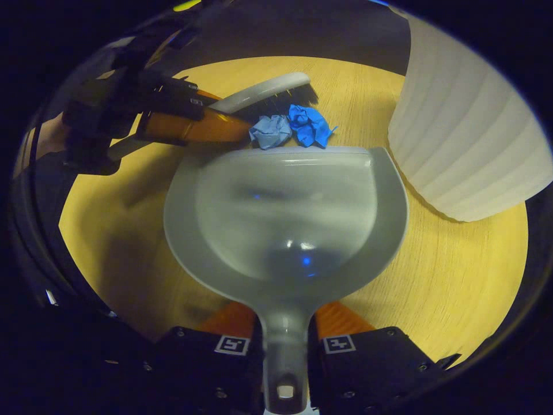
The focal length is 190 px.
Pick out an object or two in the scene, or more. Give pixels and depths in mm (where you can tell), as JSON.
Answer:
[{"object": "wooden worktop", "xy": [464, 276]}, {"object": "broom", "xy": [268, 95]}, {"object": "grey dustpan", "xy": [285, 219], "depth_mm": 163}]

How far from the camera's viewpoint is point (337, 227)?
153mm

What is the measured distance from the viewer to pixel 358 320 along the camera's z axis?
3.25 inches

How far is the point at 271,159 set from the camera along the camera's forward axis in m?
0.181

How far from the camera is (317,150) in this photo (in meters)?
0.177

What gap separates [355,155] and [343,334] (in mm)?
174

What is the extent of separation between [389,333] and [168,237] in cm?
16.5

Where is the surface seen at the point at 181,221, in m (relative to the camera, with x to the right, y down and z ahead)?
(-0.086, 0.013, 0.151)

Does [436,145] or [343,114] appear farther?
[343,114]

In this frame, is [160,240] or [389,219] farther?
[160,240]

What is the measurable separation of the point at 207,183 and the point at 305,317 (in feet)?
0.545

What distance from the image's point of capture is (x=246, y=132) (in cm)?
19.1

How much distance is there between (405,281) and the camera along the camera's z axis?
0.131 meters

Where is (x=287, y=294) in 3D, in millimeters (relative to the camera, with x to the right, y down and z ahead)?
(7, 74, 123)

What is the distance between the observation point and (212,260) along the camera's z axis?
14.6 centimetres

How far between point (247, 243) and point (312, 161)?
108 mm

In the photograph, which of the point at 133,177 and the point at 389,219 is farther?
the point at 133,177

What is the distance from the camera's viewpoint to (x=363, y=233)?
148mm
